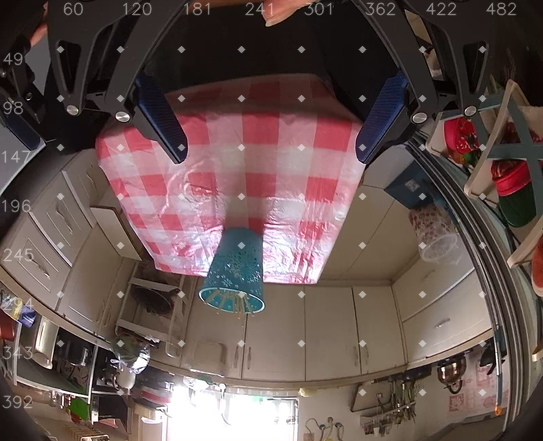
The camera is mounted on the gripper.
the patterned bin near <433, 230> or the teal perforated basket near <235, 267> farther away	The patterned bin
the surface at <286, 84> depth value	329 millimetres
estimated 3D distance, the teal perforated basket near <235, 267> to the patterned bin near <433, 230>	918 millimetres
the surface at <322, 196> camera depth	386 millimetres
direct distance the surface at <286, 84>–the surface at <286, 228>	302 millimetres
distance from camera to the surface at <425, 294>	1031 millimetres
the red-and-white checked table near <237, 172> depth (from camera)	360 millimetres
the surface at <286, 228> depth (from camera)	463 millimetres
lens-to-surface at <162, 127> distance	79 millimetres
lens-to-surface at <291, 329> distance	1188 millimetres
